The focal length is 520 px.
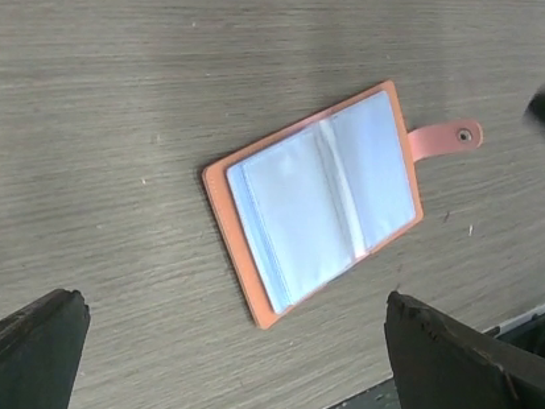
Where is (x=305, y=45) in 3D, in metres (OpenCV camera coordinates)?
(0.019, -0.094, 0.316)

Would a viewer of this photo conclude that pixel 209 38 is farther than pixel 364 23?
No

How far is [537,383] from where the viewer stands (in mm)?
80

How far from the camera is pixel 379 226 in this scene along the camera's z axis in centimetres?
35.8

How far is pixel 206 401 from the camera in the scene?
0.965 ft

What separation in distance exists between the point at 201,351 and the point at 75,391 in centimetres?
7.2

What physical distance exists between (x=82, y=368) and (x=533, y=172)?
416 millimetres

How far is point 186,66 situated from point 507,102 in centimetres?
29.3

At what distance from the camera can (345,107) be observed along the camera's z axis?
33.2 centimetres

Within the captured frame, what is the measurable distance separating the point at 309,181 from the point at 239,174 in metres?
0.048

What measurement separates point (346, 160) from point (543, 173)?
25.2 cm

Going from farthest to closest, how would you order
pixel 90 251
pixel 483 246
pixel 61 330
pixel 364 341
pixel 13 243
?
pixel 483 246
pixel 364 341
pixel 90 251
pixel 13 243
pixel 61 330

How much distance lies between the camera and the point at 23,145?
227mm

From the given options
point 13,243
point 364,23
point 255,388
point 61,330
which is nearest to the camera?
point 61,330

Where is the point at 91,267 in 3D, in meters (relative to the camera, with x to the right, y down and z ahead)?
(-0.089, 0.031, 0.249)

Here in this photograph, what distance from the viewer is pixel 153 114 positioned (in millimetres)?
263

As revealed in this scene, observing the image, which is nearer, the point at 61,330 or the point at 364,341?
the point at 61,330

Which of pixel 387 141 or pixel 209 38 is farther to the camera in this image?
pixel 387 141

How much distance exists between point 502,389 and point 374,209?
0.895ft

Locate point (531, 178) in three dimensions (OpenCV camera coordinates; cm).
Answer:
(23.1, -2.2, 47.6)

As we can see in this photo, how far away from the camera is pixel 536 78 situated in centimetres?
46.6

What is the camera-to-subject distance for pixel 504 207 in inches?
17.93

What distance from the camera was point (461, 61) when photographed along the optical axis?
403 millimetres
